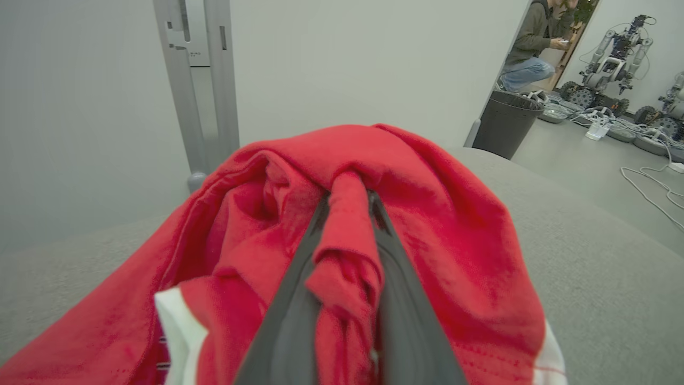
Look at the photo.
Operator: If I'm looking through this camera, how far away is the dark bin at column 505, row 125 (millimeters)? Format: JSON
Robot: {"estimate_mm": 1172}
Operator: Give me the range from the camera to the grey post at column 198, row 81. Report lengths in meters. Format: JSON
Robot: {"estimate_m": 0.435}
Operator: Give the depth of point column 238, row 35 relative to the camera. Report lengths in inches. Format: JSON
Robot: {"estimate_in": 16.7}
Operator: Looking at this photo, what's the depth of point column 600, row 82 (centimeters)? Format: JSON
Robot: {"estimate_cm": 257.0}
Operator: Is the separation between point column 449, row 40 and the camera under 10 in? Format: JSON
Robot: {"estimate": false}
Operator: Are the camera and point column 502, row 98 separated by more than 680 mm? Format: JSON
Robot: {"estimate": true}
